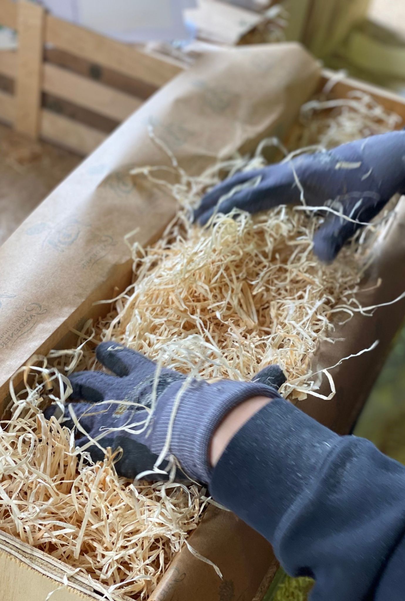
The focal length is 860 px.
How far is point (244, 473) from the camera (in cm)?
76.1
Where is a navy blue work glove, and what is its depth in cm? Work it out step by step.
Position in the image: (133, 418)
Edges: (44, 412), (279, 398)
Span in pixels = sqrt((279 - 44)^2 + (412 - 398)^2) = 235 px
Real span: about 23.0 cm
Depth = focal length * real span / span in pixels = 860 * 23.0 / 235 = 84.2 cm
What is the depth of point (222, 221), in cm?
103.7
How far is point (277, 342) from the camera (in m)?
0.929
